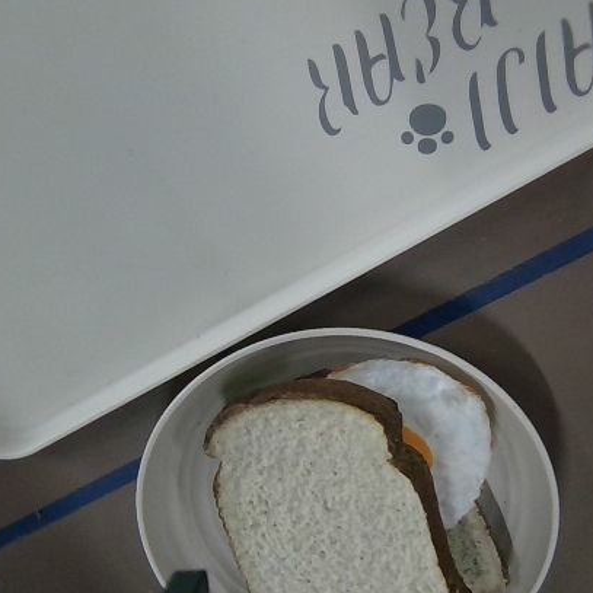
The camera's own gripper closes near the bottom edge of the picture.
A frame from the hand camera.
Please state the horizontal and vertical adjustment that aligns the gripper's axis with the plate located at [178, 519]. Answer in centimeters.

left by 10.4 / down by 5.3

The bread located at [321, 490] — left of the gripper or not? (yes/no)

Yes

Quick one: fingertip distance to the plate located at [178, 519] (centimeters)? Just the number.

20.9

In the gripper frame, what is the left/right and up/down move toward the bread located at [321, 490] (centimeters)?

left by 3.0 / down by 2.4

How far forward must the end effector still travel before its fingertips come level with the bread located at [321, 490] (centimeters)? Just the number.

13.5

